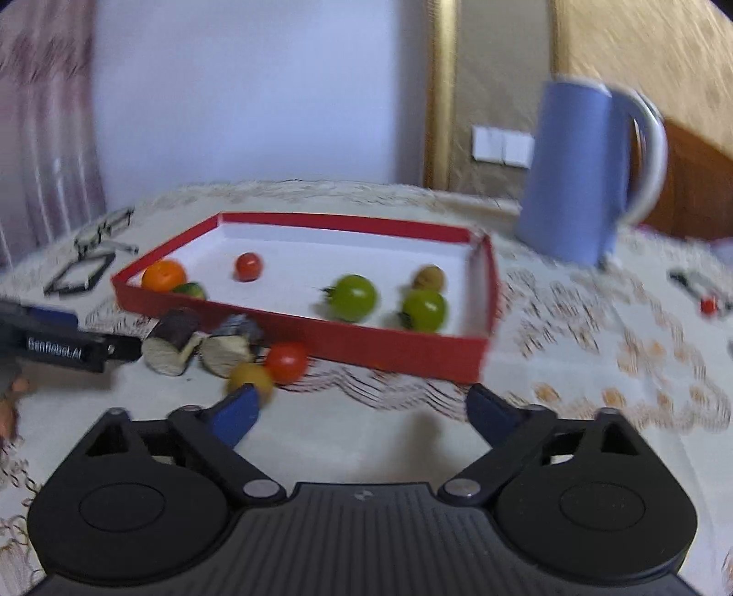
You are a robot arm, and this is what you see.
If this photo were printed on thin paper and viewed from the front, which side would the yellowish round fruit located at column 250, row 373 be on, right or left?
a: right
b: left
b
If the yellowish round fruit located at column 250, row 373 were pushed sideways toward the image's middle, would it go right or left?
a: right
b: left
a
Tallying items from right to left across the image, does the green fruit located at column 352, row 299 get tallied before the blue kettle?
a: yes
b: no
b
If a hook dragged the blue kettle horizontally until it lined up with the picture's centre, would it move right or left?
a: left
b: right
a
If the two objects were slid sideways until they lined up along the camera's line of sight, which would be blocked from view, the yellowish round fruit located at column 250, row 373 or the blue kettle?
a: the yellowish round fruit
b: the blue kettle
b
